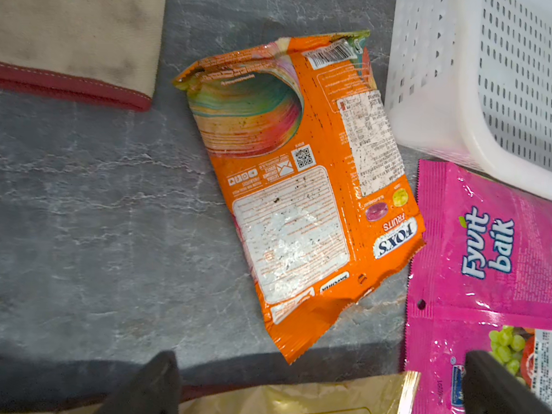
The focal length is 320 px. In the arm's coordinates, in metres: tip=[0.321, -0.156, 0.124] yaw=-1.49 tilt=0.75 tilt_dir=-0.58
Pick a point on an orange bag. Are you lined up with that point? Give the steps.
Orange bag: at (286, 105)
Spot straight below the gripper: (225, 294)
Offset right in the image ~ 0.023 m
Offset up in the image ~ 0.101 m
Image right, in the arm's axes = (cos(yaw), sin(yaw)) = (cos(-1.49), sin(-1.49)) = (0.081, -0.997)
Image up, in the arm's axes = (-sin(yaw), cos(yaw)) = (0.997, 0.081)
Move = offset right * image right + offset up * image up = 0.023 * (0.081, -0.997) + 0.101 * (0.997, 0.081) = (0.103, -0.015) m
Goal = tip + move = (0.321, -0.156) + (0.103, -0.015) = (0.424, -0.171) m
Distance to move = sqrt(0.103**2 + (-0.015)**2) = 0.104 m
Lined up (within 0.02 m)? 0.104 >= 0.02, so no
